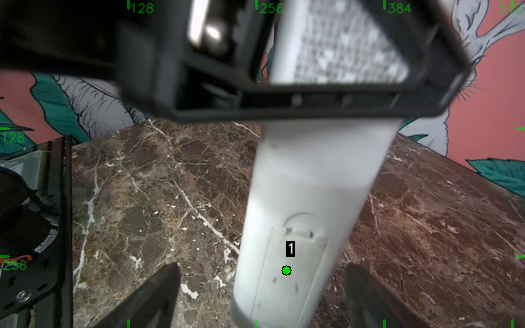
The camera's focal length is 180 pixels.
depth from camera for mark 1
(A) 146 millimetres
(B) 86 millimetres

B

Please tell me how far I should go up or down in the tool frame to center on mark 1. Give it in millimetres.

up by 9 millimetres

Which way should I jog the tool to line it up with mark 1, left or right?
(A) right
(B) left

A

